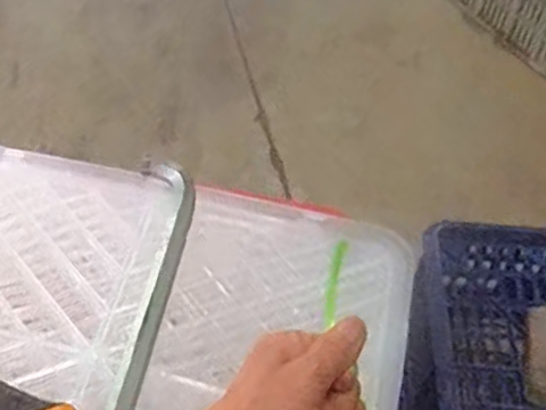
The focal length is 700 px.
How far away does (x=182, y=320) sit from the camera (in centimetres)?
51.5

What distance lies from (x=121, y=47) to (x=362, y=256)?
0.98 meters

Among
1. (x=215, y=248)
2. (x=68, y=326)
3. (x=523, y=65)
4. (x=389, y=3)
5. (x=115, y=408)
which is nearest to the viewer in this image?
(x=115, y=408)

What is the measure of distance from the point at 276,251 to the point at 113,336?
0.479ft

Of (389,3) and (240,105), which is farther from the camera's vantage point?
(389,3)

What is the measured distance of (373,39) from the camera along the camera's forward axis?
146.1cm

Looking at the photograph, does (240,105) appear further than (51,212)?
Yes

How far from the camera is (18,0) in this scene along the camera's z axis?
5.015ft

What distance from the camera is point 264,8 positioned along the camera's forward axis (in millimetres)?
1475

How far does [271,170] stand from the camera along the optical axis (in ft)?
3.95

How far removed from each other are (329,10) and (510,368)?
3.066 feet

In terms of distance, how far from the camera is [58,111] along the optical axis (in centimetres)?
127.2

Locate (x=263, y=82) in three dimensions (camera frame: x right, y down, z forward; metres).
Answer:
(-0.019, -0.227, 1.306)

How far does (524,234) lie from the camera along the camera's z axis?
89.9 cm

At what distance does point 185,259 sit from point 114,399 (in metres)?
0.14

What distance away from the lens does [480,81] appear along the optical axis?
54.36 inches

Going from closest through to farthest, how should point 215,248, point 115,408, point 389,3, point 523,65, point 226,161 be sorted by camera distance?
point 115,408, point 215,248, point 226,161, point 523,65, point 389,3

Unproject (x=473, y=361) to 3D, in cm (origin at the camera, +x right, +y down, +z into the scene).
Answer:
(21.3, 16.7, 77.3)

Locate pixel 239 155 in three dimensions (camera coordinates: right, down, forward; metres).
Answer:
(-0.059, -0.086, 1.218)

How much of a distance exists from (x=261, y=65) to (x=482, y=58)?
430 millimetres

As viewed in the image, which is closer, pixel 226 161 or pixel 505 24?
pixel 226 161

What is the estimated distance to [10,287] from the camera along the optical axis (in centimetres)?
52.4

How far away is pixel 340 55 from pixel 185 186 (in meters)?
0.95
